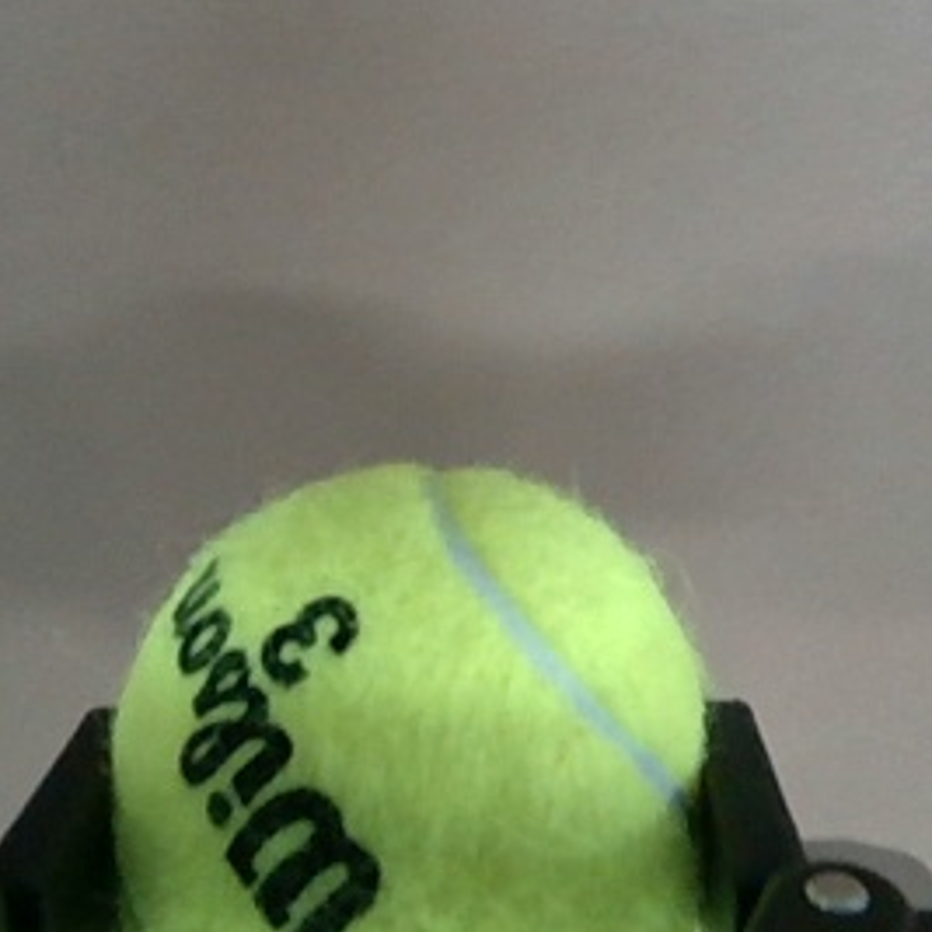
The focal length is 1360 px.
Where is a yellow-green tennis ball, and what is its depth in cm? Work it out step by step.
Pixel: (410, 731)
Opposite edges: (116, 781), (696, 781)
Size in pixels = 696 - 116 = 580 px
Real size ~ 5.7 cm
Depth = focal length * real size / size in pixels = 1360 * 5.7 / 580 = 13.4 cm
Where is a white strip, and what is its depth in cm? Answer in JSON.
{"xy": [511, 612], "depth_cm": 13.1}
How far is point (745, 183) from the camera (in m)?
0.216
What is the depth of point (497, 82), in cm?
21.0
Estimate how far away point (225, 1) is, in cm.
20.5
